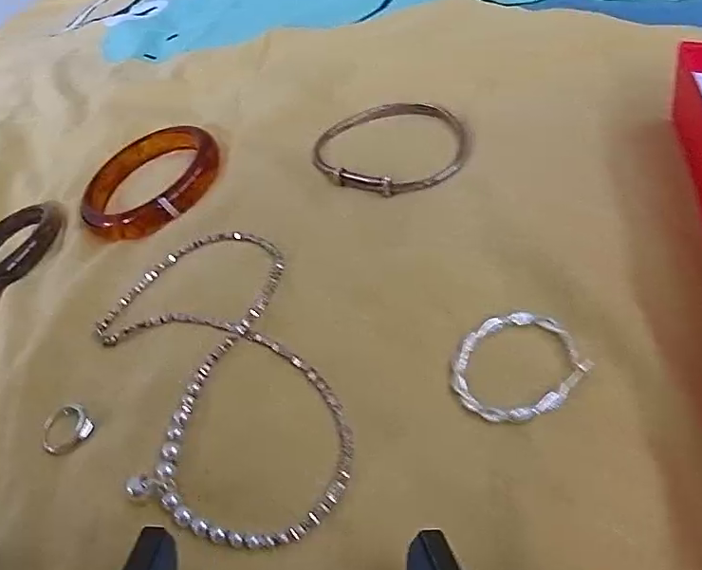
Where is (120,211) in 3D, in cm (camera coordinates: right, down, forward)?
(-11.1, -3.9, 26.9)

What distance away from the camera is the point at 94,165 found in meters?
0.308

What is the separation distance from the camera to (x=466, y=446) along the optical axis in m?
0.149

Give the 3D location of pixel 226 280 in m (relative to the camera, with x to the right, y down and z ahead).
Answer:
(-0.046, -0.002, 0.216)

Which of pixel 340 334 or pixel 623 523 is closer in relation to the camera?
pixel 623 523

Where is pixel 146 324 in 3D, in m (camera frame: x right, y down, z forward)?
(-0.075, 0.013, 0.208)

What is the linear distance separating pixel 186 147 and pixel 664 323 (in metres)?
0.235

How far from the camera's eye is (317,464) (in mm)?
154

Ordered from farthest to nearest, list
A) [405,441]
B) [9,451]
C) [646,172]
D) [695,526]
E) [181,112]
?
[181,112] → [646,172] → [9,451] → [405,441] → [695,526]

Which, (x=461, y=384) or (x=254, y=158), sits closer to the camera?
(x=461, y=384)

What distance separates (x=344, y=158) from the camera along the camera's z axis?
258mm

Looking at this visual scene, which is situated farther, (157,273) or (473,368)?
(157,273)

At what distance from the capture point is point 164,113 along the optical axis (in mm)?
325

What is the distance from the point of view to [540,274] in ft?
0.609

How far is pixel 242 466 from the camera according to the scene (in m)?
0.158

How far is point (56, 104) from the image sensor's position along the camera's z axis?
0.395 meters

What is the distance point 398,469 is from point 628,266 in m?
0.101

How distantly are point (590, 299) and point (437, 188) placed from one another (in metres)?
0.081

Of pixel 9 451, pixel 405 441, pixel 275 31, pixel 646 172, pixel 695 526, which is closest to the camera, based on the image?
pixel 695 526

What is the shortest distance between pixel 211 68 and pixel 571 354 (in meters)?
0.291

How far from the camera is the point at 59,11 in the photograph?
2.301ft

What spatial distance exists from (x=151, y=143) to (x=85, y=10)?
0.499m

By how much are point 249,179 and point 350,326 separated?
105 millimetres
